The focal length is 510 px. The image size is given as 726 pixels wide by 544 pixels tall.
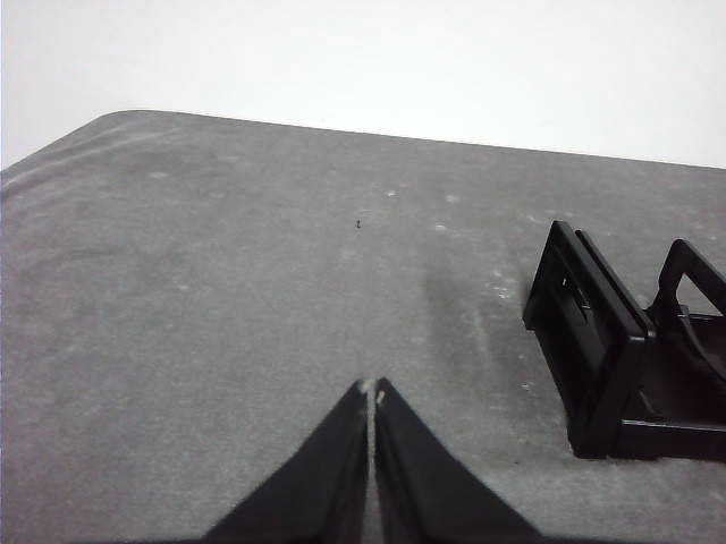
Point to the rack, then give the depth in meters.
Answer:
(613, 353), 0.240 meters

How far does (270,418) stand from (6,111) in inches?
27.64

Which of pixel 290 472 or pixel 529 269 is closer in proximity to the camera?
pixel 290 472

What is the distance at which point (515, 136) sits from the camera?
695 millimetres

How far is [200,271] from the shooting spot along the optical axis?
1.257 ft

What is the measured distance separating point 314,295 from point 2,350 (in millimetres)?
188

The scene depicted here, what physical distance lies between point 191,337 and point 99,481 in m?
0.104

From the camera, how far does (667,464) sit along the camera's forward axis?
26.8cm

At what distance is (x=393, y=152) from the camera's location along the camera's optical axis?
651 mm

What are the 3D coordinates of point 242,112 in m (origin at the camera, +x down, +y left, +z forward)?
(-0.218, 0.176, 0.701)

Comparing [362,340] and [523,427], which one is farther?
[362,340]

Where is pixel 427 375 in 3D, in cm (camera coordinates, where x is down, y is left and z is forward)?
(6.2, -3.3, 30.8)

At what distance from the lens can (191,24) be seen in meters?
0.645

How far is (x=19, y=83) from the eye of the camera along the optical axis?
694mm

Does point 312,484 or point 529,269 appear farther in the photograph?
point 529,269

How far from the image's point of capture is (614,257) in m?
0.460

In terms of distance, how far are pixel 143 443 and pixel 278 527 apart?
21.2 centimetres

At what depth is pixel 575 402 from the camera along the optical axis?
28.6 centimetres
